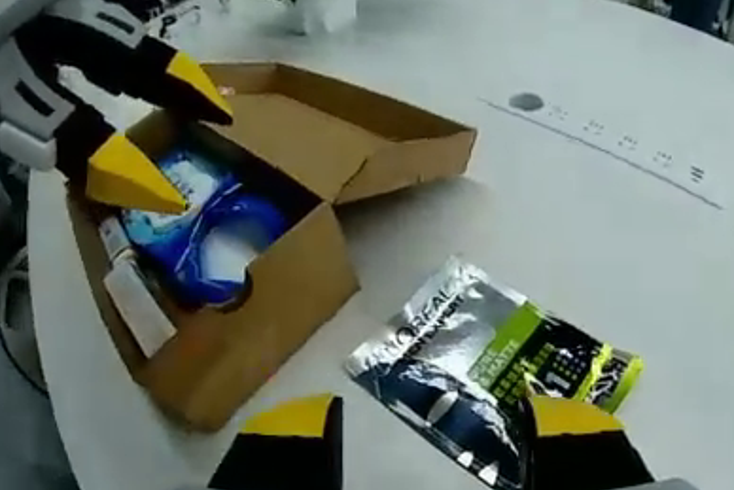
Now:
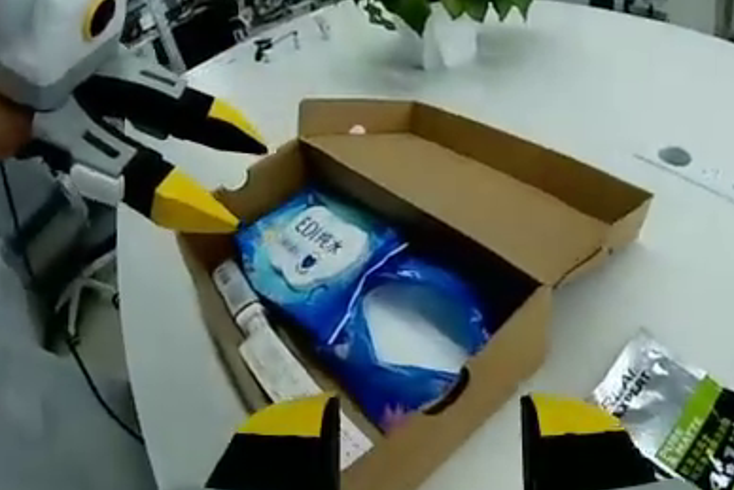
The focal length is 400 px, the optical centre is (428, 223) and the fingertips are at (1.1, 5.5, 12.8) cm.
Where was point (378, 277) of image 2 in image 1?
[214, 212]
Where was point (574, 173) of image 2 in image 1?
[381, 107]
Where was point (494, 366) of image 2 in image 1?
[283, 274]
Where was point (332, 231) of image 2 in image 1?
[189, 180]
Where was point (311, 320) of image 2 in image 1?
[164, 255]
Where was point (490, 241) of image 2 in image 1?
[291, 169]
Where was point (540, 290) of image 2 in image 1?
[321, 206]
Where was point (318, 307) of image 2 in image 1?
[170, 243]
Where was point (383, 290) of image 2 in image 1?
[220, 224]
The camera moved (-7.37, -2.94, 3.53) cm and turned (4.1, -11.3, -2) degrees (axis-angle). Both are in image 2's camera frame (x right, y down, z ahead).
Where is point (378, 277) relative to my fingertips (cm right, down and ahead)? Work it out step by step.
Match in image 1: (214, 212)
Lens distortion: too large to triangulate
Estimated depth ≈ 27.2 cm
Right of the camera = (x − centre x) × depth / focal length = (378 − 428) × 27.2 / 400 = -3.4 cm
Down from the camera = (y − centre y) × depth / focal length = (277 − 223) × 27.2 / 400 = 3.7 cm
Offset = (right, down, depth) − fingertips = (-3.4, 3.7, 27.2) − (1.1, 5.5, 12.8) = (-4.5, -1.8, 14.4) cm
Would closing now pinch that exact spot? no
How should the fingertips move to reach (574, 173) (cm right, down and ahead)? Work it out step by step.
Match in image 1: (381, 107)
Lens distortion: too large to triangulate
Estimated depth ≈ 33.3 cm
Right of the camera ≈ 12.8 cm
Down from the camera ≈ -4.5 cm
Offset = (right, down, depth) − fingertips = (12.8, -4.5, 33.3) − (1.1, 5.5, 12.8) = (11.7, -10.0, 20.5) cm
Would closing now pinch that exact spot? no
